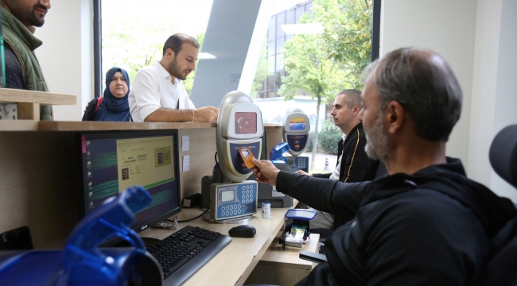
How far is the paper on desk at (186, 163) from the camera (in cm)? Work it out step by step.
Opposite edges: (186, 155), (186, 171)
True size: about 9.3 cm
Size in pixels = 171 - 155 = 16 px
Focal length: about 350 px
Distance from the camera = focal length * true size / size in pixels = 350 * 9.3 / 16 = 203.4 cm
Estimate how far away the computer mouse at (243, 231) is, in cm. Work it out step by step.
Opposite edges: (228, 230), (256, 231)
True size: about 11.6 cm
Size in pixels = sqrt((256 - 228)^2 + (231 - 230)^2) = 28 px
Distance from the camera = focal length * true size / size in pixels = 350 * 11.6 / 28 = 145.0 cm
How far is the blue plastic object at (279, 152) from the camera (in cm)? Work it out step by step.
Opposite edges: (281, 142), (281, 163)
True size: about 13.6 cm
Size in pixels = 163 - 142 = 21 px
Distance from the camera = focal length * true size / size in pixels = 350 * 13.6 / 21 = 226.7 cm
